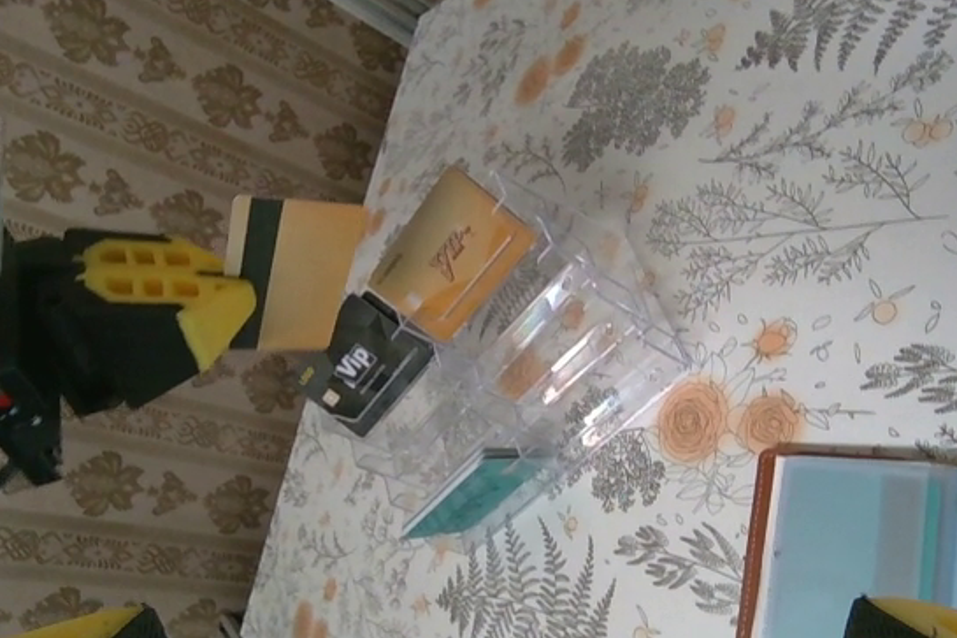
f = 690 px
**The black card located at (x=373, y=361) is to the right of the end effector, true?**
Nope

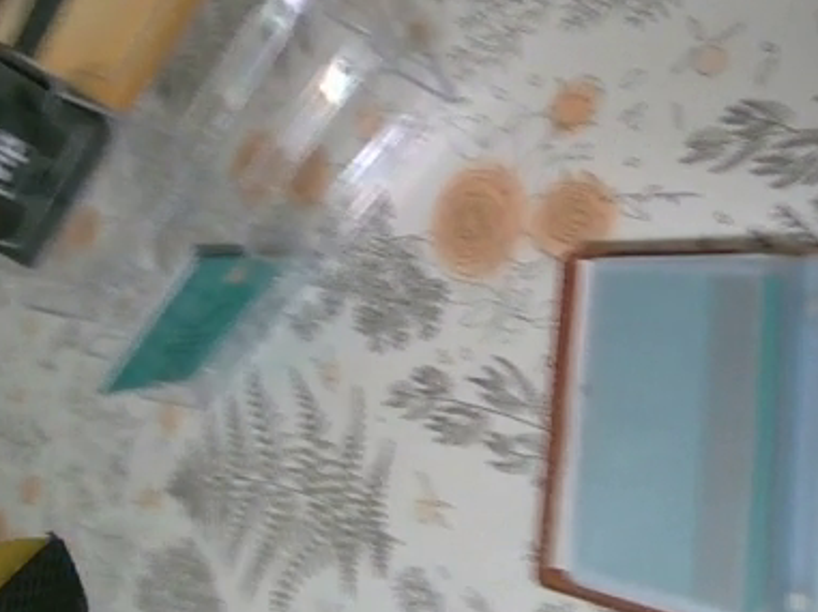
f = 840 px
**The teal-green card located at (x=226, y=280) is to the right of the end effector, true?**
Nope

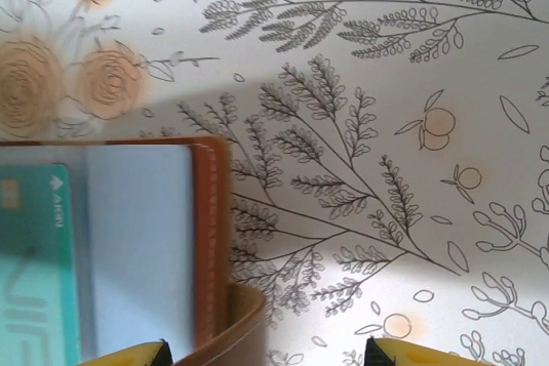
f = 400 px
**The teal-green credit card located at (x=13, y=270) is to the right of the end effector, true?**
Nope

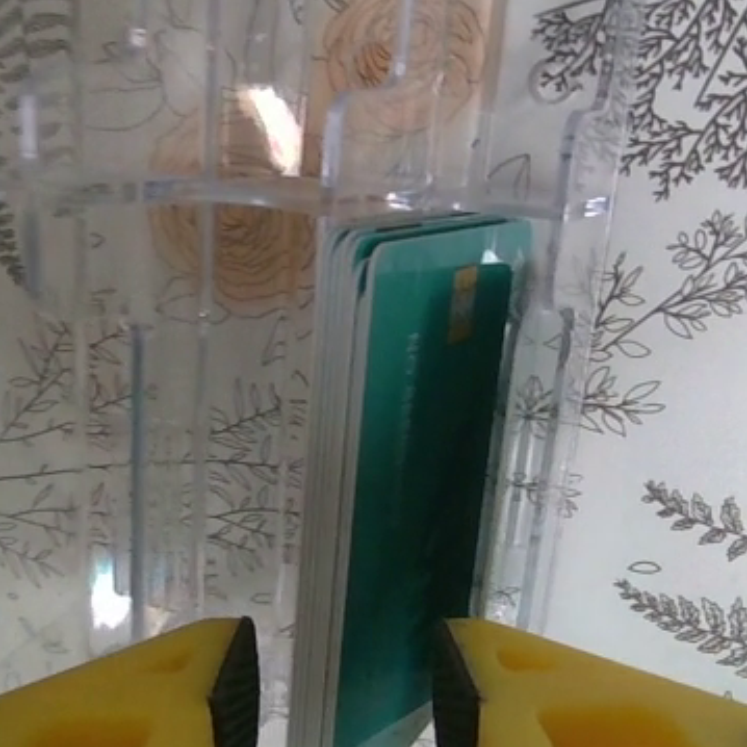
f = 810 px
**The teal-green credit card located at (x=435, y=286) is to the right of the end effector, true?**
Yep

